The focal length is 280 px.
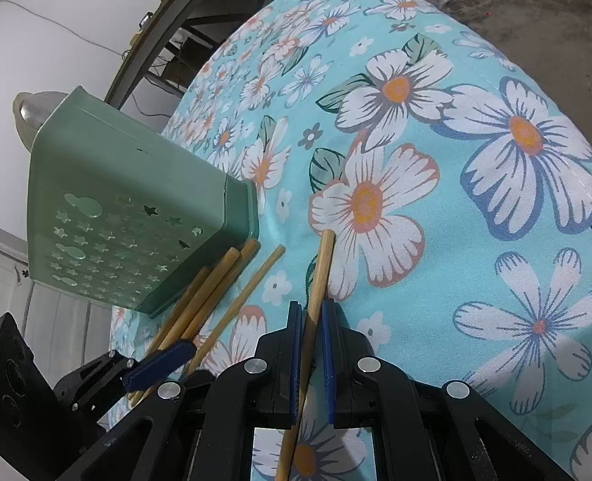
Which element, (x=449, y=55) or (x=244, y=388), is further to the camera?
(x=449, y=55)

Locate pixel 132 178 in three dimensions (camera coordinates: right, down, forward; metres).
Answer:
(-0.083, -0.031, 0.124)

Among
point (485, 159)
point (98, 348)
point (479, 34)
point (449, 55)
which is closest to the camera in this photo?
point (485, 159)

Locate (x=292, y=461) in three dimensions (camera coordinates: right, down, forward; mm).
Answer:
(-3, 97, 97)

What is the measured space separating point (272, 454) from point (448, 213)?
0.419 feet

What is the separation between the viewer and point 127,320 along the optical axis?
0.32 metres

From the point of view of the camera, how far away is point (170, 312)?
216mm

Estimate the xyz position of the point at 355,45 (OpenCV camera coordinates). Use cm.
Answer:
(3.8, -13.2, 15.5)

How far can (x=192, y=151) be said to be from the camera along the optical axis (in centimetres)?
32.6

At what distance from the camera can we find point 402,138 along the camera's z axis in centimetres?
10.8

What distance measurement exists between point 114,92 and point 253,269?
994mm

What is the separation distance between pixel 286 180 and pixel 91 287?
198 mm

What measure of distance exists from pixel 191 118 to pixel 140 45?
1.748 ft

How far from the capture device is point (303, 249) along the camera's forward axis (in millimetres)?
132

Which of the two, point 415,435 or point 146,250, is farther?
point 146,250

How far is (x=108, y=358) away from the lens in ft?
0.53

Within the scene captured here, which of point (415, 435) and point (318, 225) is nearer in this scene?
point (415, 435)

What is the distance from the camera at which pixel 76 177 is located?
0.11 m

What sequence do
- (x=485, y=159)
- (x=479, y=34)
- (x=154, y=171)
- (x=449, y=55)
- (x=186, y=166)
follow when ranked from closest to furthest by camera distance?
(x=485, y=159) → (x=449, y=55) → (x=154, y=171) → (x=186, y=166) → (x=479, y=34)

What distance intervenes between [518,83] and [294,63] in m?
0.18

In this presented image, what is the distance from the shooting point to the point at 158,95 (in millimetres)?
1825

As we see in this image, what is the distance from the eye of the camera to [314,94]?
0.17 meters

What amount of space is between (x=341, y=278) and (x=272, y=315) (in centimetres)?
4.1
